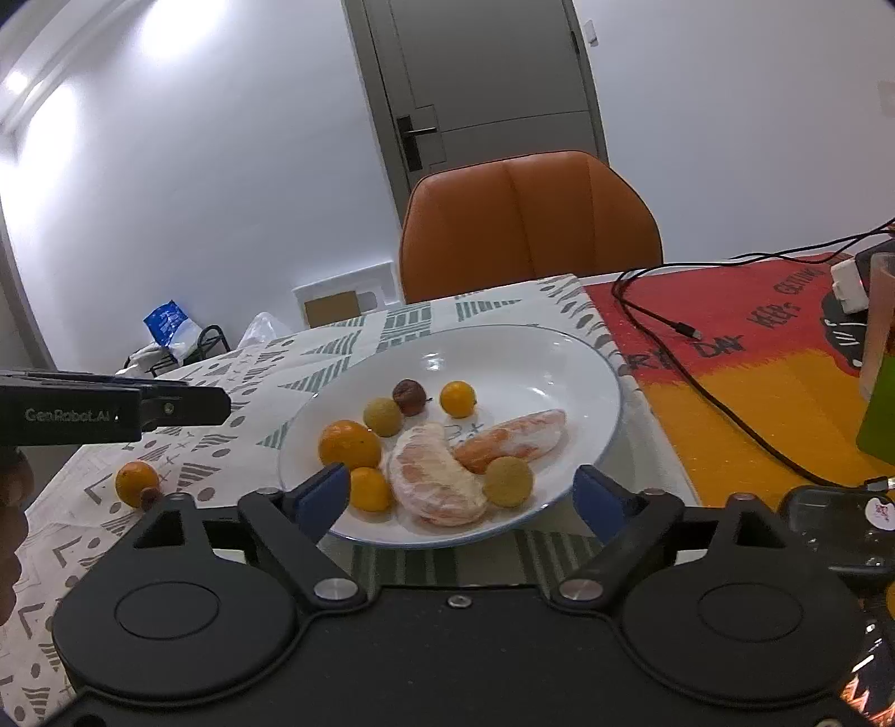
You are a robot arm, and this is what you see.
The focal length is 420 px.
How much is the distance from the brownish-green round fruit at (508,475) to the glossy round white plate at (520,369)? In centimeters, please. 10.6
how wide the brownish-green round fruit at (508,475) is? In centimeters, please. 2.4
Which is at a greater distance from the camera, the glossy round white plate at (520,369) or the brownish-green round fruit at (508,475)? glossy round white plate
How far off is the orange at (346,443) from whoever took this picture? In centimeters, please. 22.9
